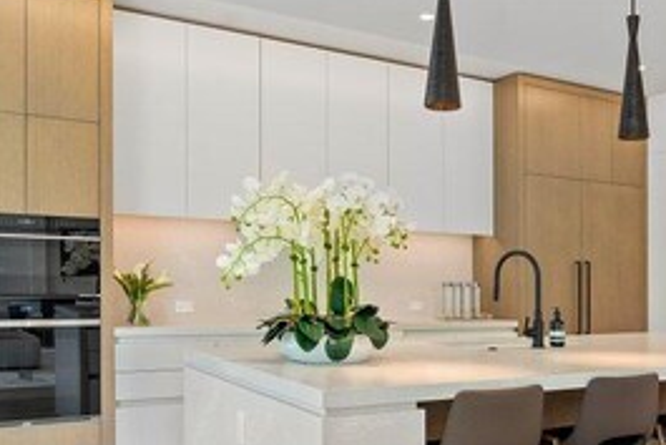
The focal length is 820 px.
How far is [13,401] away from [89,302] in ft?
2.12

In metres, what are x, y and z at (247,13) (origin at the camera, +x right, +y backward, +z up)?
(-0.49, -5.23, 1.25)

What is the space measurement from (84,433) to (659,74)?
15.6 feet

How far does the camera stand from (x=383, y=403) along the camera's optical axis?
2.27 meters

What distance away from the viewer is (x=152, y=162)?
17.4 feet

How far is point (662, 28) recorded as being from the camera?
504 cm

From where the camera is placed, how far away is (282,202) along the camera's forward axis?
2.81 m

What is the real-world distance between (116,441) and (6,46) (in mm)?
2243

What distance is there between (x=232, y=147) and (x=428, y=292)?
6.45ft

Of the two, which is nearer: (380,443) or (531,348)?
(380,443)

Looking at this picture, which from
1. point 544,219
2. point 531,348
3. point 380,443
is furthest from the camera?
point 544,219

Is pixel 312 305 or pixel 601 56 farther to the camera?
pixel 601 56

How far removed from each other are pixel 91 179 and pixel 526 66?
3155 mm

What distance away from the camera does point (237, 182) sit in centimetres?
550

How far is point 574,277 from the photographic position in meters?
6.37

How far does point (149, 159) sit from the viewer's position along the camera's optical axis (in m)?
5.30

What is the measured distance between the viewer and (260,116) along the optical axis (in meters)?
5.62

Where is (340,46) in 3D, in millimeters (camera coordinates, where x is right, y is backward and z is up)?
(78, -5825, 1194)

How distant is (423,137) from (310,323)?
3.64 m

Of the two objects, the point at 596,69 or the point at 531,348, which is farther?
the point at 596,69

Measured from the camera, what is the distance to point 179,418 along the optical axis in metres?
5.02

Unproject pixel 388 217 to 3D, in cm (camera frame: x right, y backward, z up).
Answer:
(20, -290, 1)

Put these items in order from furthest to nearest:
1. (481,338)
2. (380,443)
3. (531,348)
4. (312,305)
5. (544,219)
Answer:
1. (544,219)
2. (481,338)
3. (531,348)
4. (312,305)
5. (380,443)
